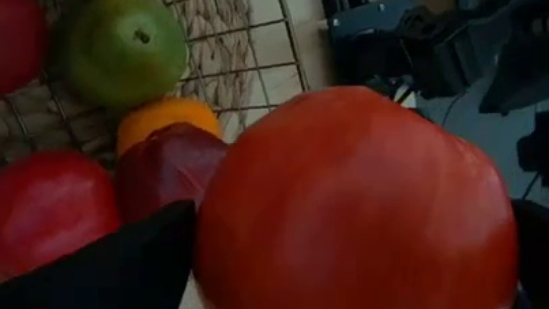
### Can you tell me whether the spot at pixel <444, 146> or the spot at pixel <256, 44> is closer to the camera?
the spot at pixel <444, 146>

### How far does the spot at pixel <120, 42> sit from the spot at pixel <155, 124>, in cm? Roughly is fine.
approximately 6 centimeters

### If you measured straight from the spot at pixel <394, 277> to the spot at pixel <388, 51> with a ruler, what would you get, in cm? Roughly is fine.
approximately 45 centimeters

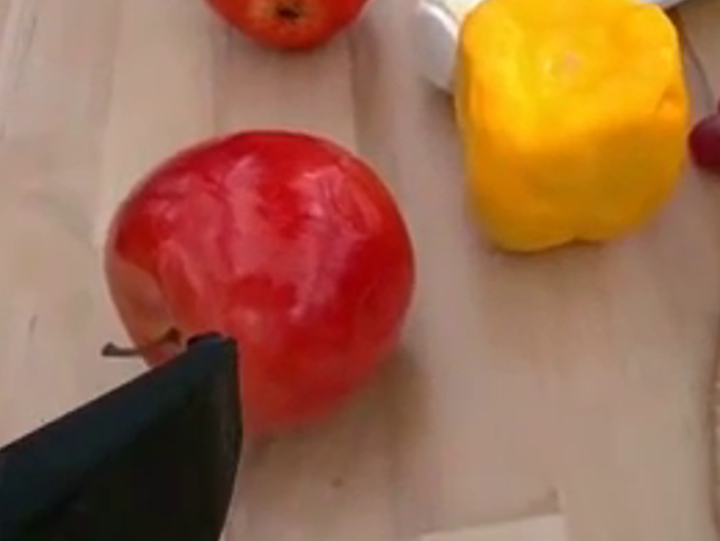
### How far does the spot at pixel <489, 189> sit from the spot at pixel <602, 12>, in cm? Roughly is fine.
approximately 6 centimeters

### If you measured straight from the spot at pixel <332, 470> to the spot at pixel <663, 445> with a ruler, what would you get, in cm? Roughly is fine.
approximately 10 centimeters

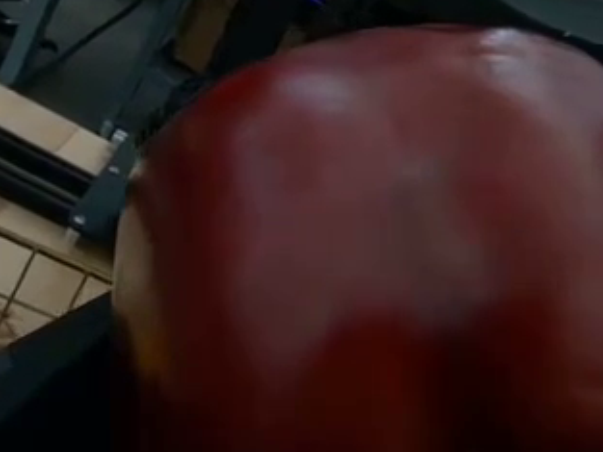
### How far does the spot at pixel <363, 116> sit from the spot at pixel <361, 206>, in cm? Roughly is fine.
approximately 1 centimeter

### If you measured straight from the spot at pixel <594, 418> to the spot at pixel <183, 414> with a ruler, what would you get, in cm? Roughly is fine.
approximately 4 centimeters

